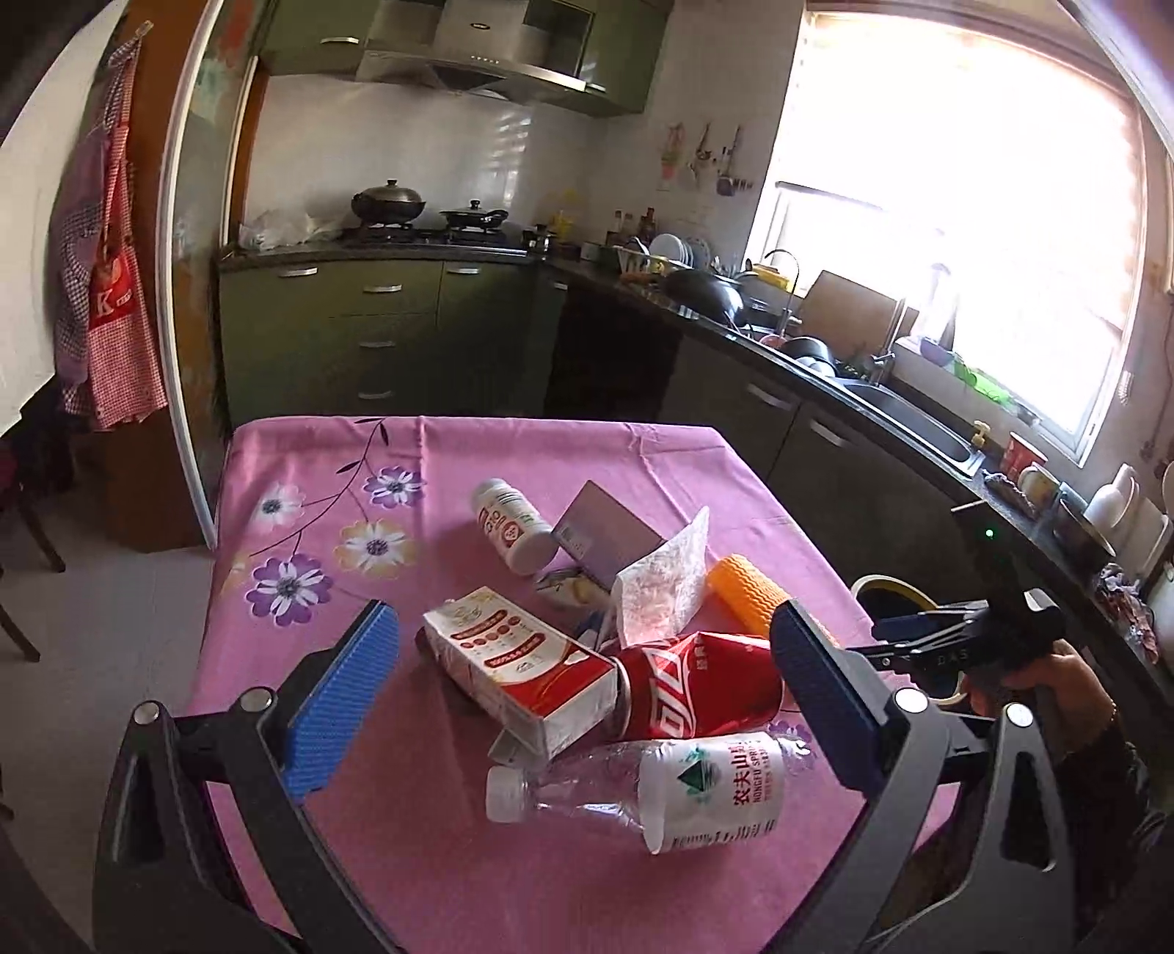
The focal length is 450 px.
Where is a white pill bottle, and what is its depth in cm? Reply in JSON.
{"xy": [511, 525], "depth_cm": 34.3}
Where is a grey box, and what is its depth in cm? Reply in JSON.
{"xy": [606, 533], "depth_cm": 31.8}
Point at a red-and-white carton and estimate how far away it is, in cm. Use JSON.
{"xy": [522, 672], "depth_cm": 21.1}
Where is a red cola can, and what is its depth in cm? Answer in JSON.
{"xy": [698, 687], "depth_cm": 24.4}
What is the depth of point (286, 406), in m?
1.462
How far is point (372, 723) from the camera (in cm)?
22.2
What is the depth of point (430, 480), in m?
0.434
